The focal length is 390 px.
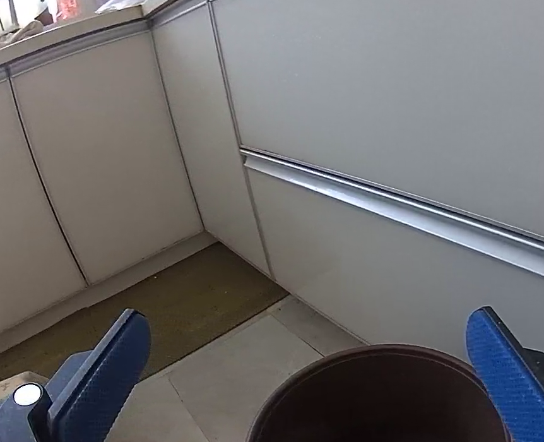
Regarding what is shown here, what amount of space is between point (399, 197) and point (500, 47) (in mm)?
227

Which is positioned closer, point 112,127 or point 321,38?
point 321,38

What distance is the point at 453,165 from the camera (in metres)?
0.365

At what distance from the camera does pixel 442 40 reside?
31.0 cm

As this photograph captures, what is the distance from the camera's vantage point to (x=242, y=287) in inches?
41.42

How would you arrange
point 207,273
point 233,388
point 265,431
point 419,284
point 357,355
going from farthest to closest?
1. point 207,273
2. point 233,388
3. point 419,284
4. point 357,355
5. point 265,431

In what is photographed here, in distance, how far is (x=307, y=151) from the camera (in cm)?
57.8

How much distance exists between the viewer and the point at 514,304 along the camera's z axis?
0.360 m

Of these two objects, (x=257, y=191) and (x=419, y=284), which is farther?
(x=257, y=191)

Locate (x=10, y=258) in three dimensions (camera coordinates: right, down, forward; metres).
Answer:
(-0.720, 0.108, 0.888)

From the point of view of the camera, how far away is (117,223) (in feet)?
3.443

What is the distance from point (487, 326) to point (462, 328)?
16.38 inches

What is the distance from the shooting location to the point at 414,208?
436 mm

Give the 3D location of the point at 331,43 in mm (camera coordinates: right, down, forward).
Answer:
(69, -214, 434)

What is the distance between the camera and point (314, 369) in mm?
405

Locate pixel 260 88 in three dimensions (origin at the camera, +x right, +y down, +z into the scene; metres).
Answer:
(-0.022, -0.215, 0.609)

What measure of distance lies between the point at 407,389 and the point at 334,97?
1.228 feet

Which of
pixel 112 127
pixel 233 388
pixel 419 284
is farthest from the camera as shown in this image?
pixel 112 127

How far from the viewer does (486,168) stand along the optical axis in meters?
0.332

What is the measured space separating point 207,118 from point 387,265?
52.0 centimetres

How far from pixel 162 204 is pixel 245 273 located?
0.313m

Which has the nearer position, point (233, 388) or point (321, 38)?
point (321, 38)

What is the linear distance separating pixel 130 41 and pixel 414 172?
84.5 cm
